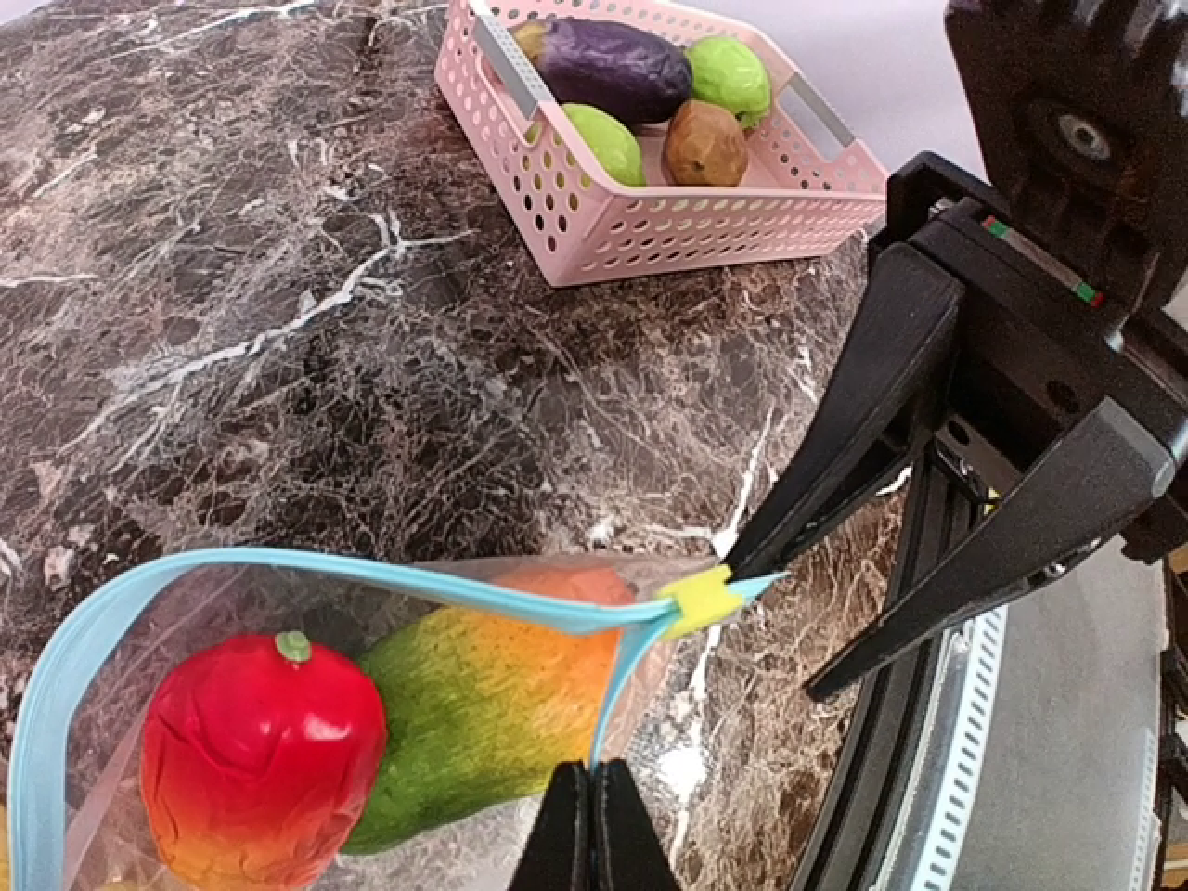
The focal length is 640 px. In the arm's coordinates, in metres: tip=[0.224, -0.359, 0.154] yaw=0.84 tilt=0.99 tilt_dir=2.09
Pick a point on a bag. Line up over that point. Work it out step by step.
Bag: at (583, 658)
Going straight down, the gripper lands at: (475, 777)
Error right in the picture: about 0.023 m
Error up in the picture: about 0.031 m
Picture right, in the arm's axes = (cos(yaw), sin(yaw)) = (cos(0.84), sin(0.84)) = (0.667, 0.745)
Picture up, in the arm's axes = (-sin(yaw), cos(yaw)) = (-0.745, 0.667)
Move = error right * picture right + error up * picture up = 0.023 * (0.667, 0.745) + 0.031 * (-0.745, 0.667) = (-0.008, 0.038) m
New position = tip + move = (0.224, -0.359) + (-0.008, 0.038) = (0.216, -0.321) m
Distance to move = sqrt((-0.008)^2 + 0.038^2) = 0.039 m
Already lined up (within 0.02 m)? 0.039 >= 0.02, so no
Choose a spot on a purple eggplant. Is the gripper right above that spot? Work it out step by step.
Purple eggplant: at (620, 69)
Going straight down, the gripper lands at: (475, 777)
Error right in the picture: about 0.066 m
Error up in the picture: about 0.389 m
Picture right, in the arm's axes = (cos(yaw), sin(yaw)) = (cos(0.84), sin(0.84)) = (0.667, 0.745)
Picture up, in the arm's axes = (-sin(yaw), cos(yaw)) = (-0.745, 0.667)
Move = error right * picture right + error up * picture up = 0.066 * (0.667, 0.745) + 0.389 * (-0.745, 0.667) = (-0.246, 0.309) m
New position = tip + move = (0.224, -0.359) + (-0.246, 0.309) = (-0.022, -0.050) m
Distance to move = sqrt((-0.246)^2 + 0.309^2) = 0.395 m
Lined up (within 0.02 m)? 0.395 >= 0.02, so no
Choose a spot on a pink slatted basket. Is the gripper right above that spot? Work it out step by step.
Pink slatted basket: at (587, 227)
Going straight down, the gripper lands at: (475, 777)
Error right in the picture: about 0.042 m
Error up in the picture: about 0.227 m
Picture right, in the arm's axes = (cos(yaw), sin(yaw)) = (cos(0.84), sin(0.84)) = (0.667, 0.745)
Picture up, in the arm's axes = (-sin(yaw), cos(yaw)) = (-0.745, 0.667)
Move = error right * picture right + error up * picture up = 0.042 * (0.667, 0.745) + 0.227 * (-0.745, 0.667) = (-0.141, 0.183) m
New position = tip + move = (0.224, -0.359) + (-0.141, 0.183) = (0.083, -0.176) m
Distance to move = sqrt((-0.141)^2 + 0.183^2) = 0.231 m
Lined up (within 0.02 m)? 0.231 >= 0.02, so no
